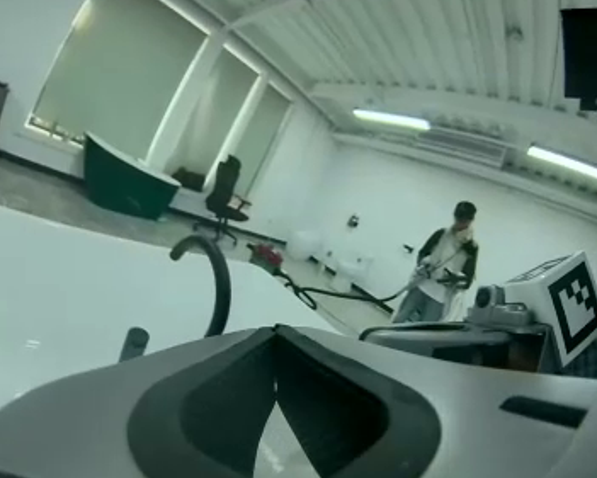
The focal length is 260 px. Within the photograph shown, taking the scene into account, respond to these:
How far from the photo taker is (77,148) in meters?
2.334

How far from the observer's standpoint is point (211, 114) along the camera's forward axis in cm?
347.1

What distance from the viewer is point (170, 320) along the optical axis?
0.827 m

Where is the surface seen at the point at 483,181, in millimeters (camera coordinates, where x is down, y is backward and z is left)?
(-790, -3558, -2910)

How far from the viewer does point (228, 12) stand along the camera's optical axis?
254.3 cm

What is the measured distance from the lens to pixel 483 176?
3.352 metres

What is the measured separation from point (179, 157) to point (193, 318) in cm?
324.3

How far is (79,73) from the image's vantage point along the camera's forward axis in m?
2.005

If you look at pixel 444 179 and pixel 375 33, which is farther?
pixel 444 179

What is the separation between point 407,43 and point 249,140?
281.5 centimetres

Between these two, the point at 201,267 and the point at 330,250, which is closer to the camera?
the point at 201,267

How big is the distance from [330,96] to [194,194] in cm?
269.6

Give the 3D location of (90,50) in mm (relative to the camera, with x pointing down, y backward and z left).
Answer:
(-2202, -1946, 2473)

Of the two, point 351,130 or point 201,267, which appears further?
point 351,130

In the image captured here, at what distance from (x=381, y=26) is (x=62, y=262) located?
3134 mm

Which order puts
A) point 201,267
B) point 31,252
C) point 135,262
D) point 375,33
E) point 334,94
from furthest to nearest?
point 334,94 → point 375,33 → point 201,267 → point 135,262 → point 31,252

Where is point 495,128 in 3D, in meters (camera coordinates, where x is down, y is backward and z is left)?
(-1.298, -2.736, -2.590)

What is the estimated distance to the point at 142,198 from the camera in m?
2.649

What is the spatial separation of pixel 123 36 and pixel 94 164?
1736mm

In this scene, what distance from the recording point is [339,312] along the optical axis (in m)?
3.431

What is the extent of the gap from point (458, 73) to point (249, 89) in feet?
9.966

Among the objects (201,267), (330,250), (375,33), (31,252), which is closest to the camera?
(31,252)

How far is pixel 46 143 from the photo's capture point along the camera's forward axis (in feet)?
6.719
